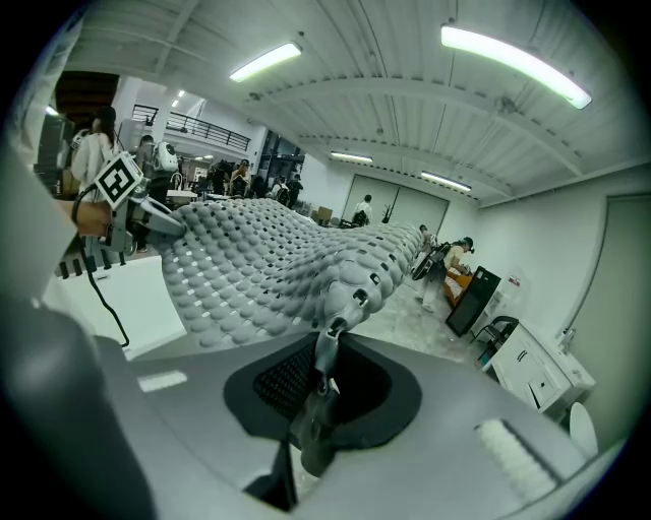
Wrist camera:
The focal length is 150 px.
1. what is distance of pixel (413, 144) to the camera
2.45 meters
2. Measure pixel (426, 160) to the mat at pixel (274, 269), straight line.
3.74 meters
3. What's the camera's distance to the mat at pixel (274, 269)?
0.22 meters
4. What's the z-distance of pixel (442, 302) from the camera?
2.81 meters
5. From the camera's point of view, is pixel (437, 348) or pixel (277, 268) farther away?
pixel (437, 348)
